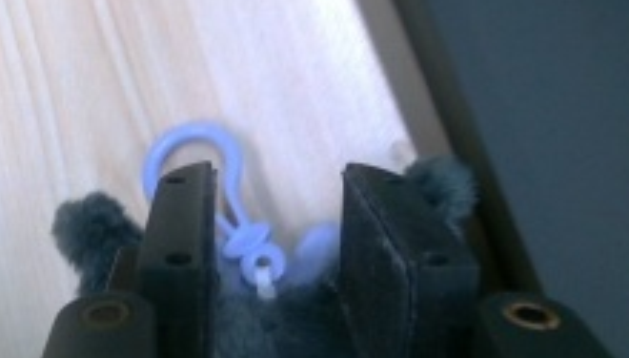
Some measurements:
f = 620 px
1. From the spot at [261, 158], how far is the blue hook at [184, 144]? A rough figure will do.
About 2 centimeters
2. Along the viewing direction, how far away is the blue hook at [184, 144]? A rough figure will do.
About 17 centimeters
3. Check the photo: how much farther is the spot at [464, 61] than the spot at [250, 267]? A rough figure will do.
About 3 centimeters
4. What distance is there between the spot at [395, 4] and the spot at [476, 61]? A rough figure will do.
About 3 centimeters
5. I want to know how far the spot at [15, 210] is from the camera. A rough figure will do.
About 17 centimeters
6. I need to know: is the spot at [261, 279] over 34 centimeters from the camera? (yes/no)
No
